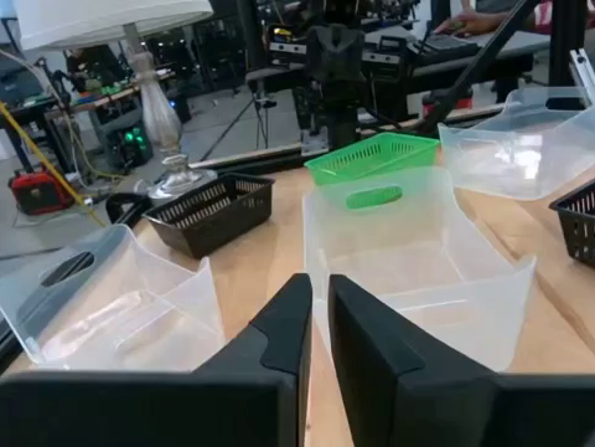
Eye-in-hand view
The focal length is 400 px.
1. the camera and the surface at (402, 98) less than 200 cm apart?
yes
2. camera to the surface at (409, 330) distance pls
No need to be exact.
7 cm
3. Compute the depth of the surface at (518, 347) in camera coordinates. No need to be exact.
28 cm
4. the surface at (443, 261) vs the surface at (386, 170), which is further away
the surface at (386, 170)
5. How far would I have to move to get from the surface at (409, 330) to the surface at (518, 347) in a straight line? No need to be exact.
26 cm
